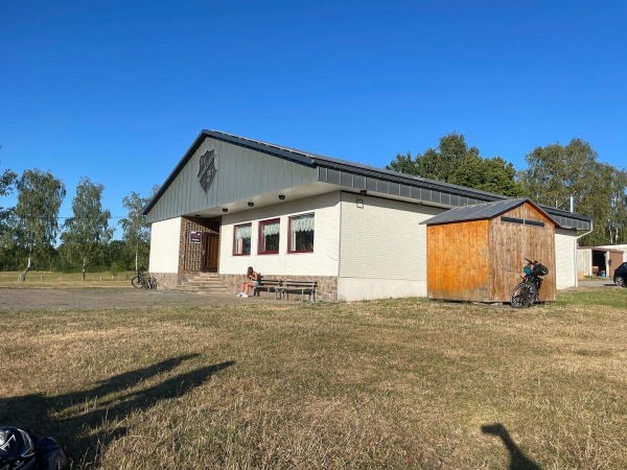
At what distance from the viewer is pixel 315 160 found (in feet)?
42.8

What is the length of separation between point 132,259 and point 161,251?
1192 inches

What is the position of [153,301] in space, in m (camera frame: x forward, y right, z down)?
(14.13, -4.92, 2.04)

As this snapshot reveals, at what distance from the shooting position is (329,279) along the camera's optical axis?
14477 mm

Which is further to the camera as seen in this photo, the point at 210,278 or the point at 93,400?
the point at 210,278

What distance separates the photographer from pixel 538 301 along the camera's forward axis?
12.5 m

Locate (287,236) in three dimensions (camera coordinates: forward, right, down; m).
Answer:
(16.88, -0.94, 0.06)

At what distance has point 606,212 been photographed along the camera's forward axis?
1751 inches

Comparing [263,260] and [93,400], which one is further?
[263,260]

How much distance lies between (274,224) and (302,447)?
15.1 meters

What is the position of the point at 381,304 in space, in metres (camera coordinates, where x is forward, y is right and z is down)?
(12.78, 1.90, 1.93)

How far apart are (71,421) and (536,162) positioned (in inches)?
1993

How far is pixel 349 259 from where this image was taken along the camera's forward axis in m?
14.5

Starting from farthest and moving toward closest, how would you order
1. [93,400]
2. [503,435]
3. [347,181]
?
[347,181], [93,400], [503,435]

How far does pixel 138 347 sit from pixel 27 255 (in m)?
43.9

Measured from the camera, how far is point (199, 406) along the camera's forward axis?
375 centimetres

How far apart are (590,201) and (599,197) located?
80 centimetres

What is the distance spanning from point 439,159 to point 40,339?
51.2m

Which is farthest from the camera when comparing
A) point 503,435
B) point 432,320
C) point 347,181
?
point 347,181

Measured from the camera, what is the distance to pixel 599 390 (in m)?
4.39

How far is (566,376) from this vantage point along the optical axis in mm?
4875

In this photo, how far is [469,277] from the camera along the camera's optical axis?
40.1 feet

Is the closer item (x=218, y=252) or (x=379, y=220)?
(x=379, y=220)
